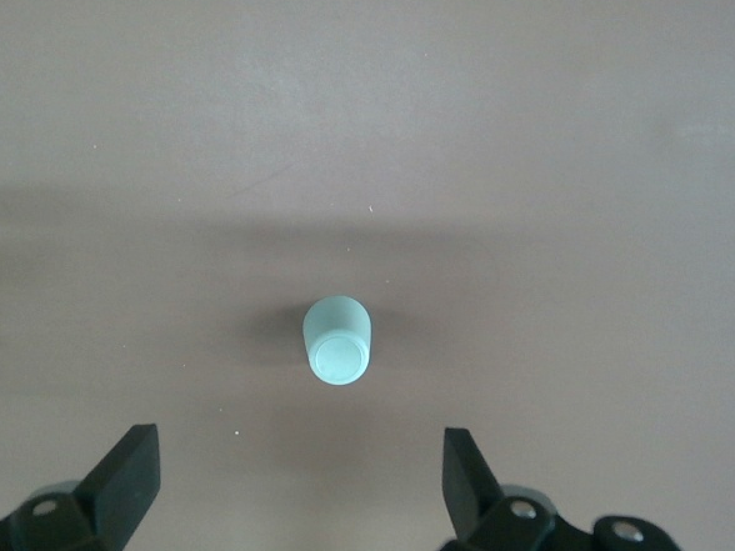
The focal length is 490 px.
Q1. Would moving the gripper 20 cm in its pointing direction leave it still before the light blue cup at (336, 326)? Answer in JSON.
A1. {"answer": true}

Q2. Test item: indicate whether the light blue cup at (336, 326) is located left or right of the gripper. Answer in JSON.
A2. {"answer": "right"}

